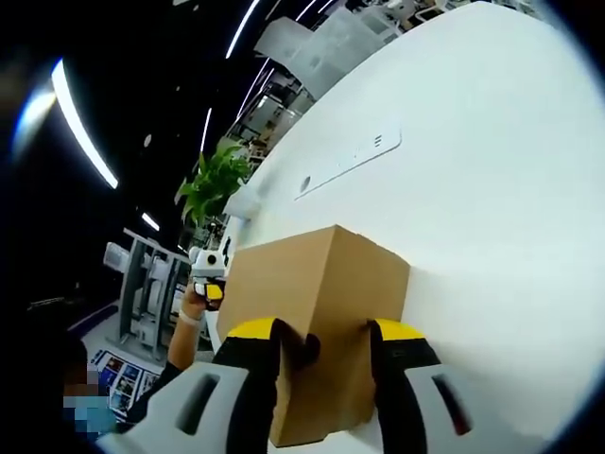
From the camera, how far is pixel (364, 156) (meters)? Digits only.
0.309

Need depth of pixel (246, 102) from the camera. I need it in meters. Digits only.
4.578

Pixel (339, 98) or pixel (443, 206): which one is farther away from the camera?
pixel (339, 98)

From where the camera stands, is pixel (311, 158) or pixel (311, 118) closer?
pixel (311, 158)

